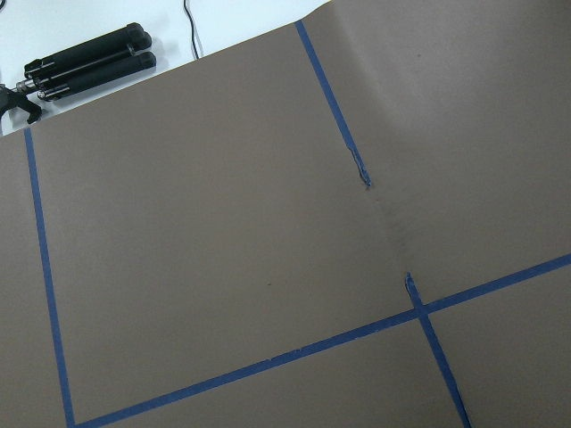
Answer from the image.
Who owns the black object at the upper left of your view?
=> Can't tell from the photo
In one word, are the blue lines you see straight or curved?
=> Straight
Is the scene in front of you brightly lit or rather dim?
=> Rather dim
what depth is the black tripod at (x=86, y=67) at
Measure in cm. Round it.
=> 68 cm.
